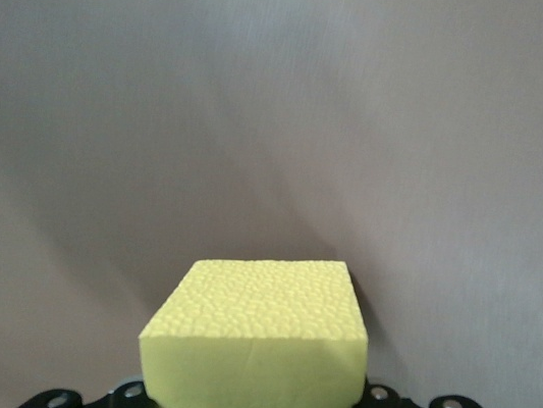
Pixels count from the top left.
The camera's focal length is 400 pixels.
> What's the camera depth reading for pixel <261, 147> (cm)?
17.0 centimetres
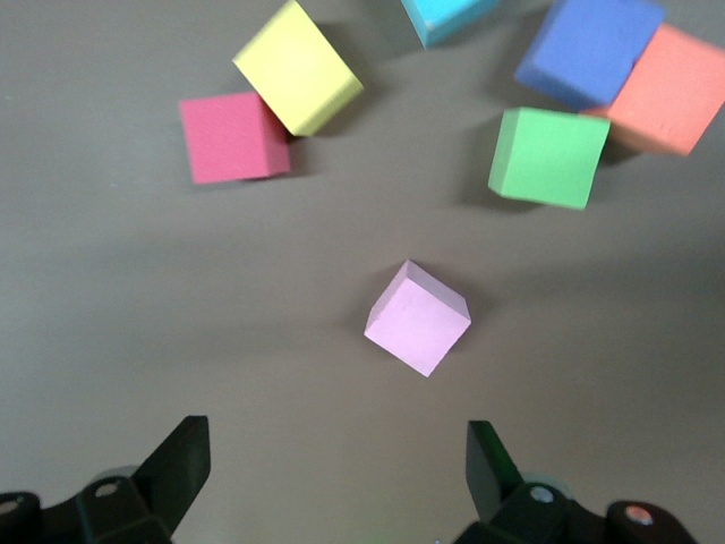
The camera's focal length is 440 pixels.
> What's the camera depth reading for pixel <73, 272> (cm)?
43.3 centimetres
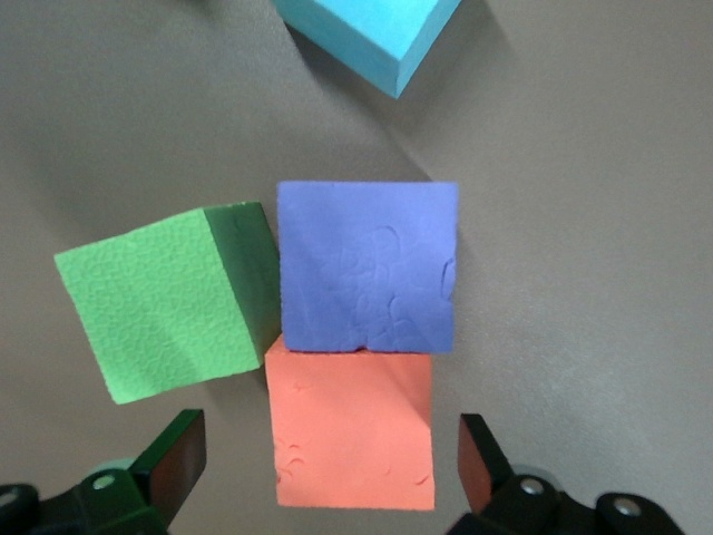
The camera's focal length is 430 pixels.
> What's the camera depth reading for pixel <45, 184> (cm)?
20.9 centimetres
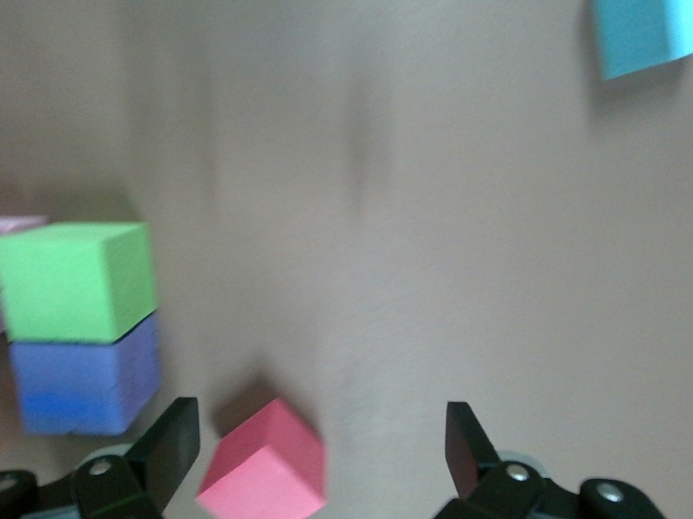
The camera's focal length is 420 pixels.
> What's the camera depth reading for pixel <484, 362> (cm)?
31.8 centimetres
